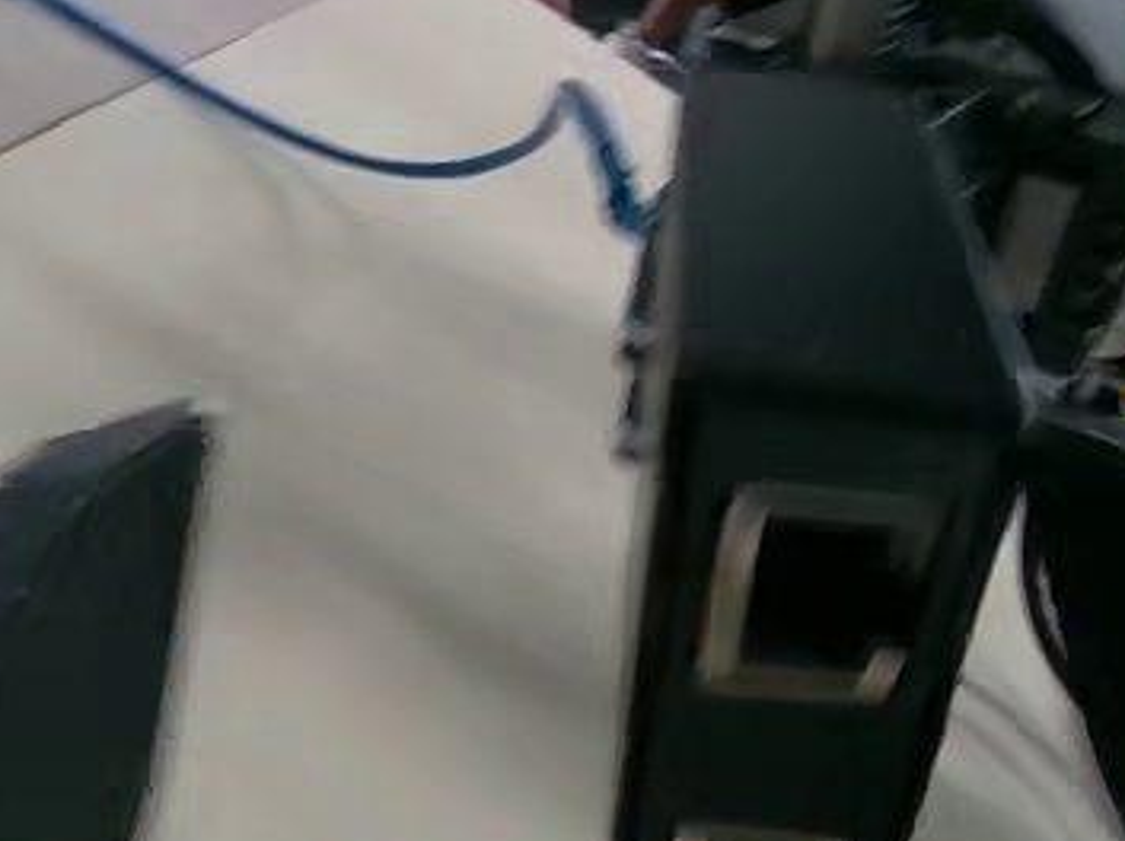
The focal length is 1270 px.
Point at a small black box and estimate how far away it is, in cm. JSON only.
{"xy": [811, 348], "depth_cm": 8.8}
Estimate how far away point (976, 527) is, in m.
0.086
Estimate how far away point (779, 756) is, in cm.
9.5
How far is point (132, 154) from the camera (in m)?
0.373
